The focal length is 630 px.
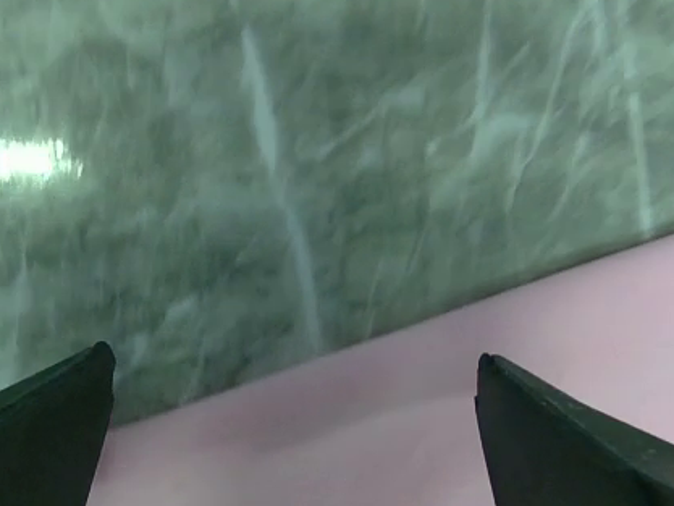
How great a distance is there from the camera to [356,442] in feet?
0.587

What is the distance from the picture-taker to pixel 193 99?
0.495ft

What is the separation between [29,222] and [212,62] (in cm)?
5.7

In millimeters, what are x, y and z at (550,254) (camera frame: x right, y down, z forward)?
(63, 1, 188)

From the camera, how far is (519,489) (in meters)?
0.116

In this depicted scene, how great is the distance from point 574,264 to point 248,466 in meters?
0.113

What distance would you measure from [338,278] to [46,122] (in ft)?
0.263

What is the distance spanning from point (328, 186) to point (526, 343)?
78 mm

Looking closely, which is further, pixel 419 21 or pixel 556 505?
pixel 419 21

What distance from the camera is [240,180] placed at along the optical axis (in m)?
0.157

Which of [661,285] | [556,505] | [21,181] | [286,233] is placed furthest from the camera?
[661,285]

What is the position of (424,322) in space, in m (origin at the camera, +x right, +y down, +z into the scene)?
(0.025, 0.020, 0.179)

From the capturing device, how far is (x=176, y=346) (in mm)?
159

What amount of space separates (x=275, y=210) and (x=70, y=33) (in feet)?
0.202

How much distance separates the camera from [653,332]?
0.205 metres

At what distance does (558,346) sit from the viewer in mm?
194

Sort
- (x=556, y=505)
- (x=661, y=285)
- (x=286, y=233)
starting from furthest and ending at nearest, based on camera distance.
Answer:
(x=661, y=285) > (x=286, y=233) > (x=556, y=505)

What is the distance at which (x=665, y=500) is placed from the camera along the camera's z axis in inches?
2.68

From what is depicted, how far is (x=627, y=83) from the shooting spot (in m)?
0.187

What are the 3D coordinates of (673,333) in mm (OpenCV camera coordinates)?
(110, 27, 208)

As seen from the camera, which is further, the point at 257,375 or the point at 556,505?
the point at 257,375

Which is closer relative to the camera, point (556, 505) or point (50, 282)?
point (556, 505)

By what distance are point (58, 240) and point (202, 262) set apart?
0.112 ft
